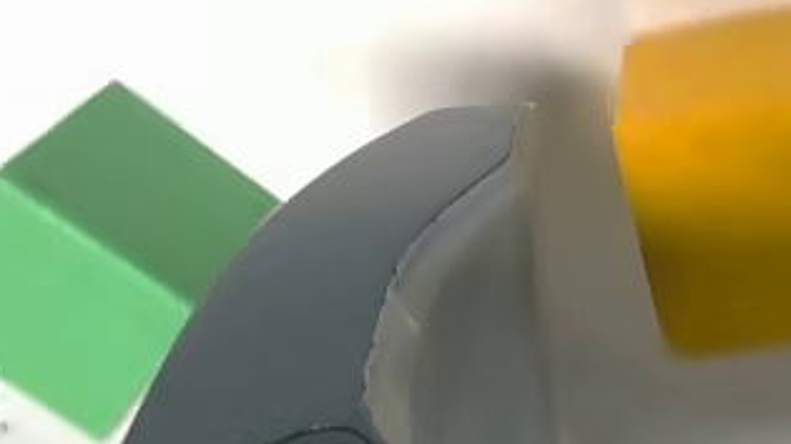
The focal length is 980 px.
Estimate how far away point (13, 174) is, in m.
0.15
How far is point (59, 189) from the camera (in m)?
0.16
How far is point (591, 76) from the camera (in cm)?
17.3
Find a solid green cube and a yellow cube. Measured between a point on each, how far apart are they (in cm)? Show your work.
Solid green cube: pixel (86, 254), depth ≈ 15.7 cm
Yellow cube: pixel (767, 129), depth ≈ 13.2 cm
Offset in the image plane ≈ 10.4 cm
Depth offset = 15.7 − 13.2 = 2.5 cm
Straight-line distance = √(offset in the image plane² + depth offset²) = √(10.4² + 2.5²) = 10.7 cm
